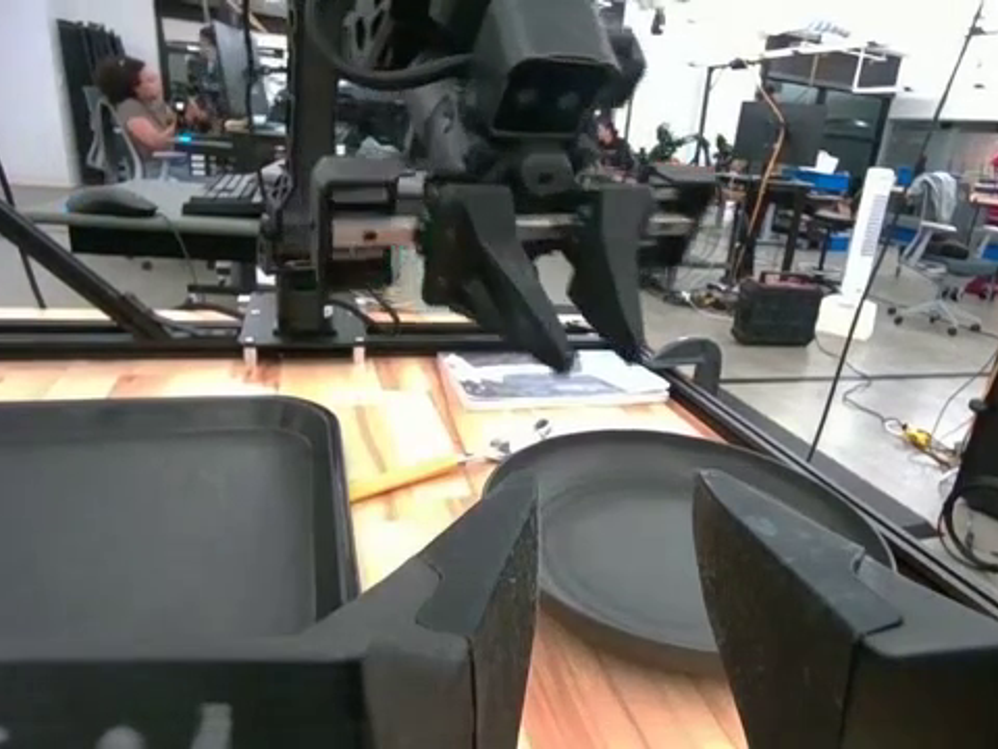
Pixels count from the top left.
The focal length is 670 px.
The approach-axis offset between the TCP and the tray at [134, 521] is 10.2 in.
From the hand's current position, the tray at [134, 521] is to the left.
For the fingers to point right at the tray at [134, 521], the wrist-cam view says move down.
